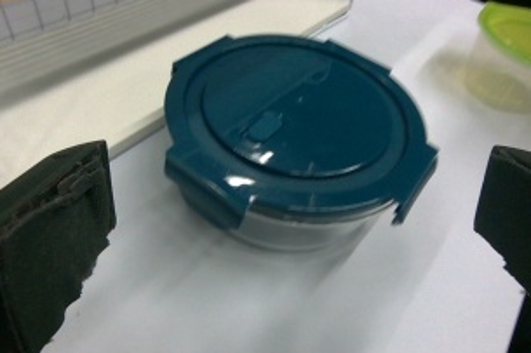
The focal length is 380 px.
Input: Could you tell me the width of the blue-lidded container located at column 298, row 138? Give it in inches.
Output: 5.4 in
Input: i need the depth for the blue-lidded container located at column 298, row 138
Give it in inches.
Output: 7.6 in
